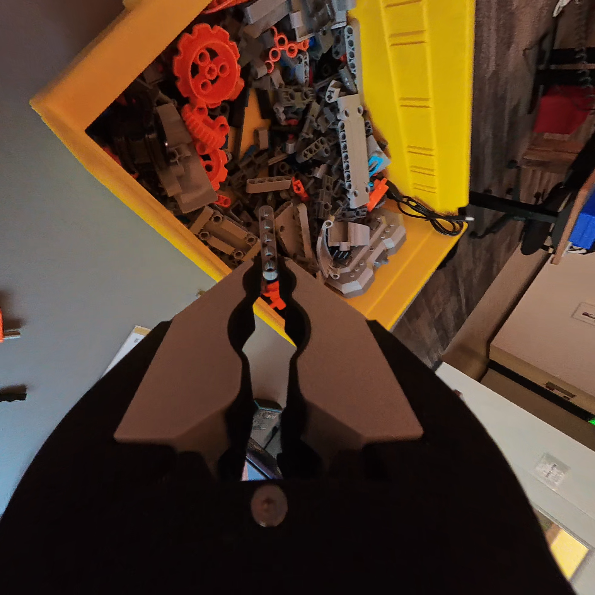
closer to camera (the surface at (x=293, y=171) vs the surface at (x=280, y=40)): the surface at (x=280, y=40)
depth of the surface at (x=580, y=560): 321.3 cm
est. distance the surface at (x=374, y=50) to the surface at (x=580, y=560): 473.0 cm
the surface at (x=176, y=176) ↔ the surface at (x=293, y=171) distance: 10.9 cm
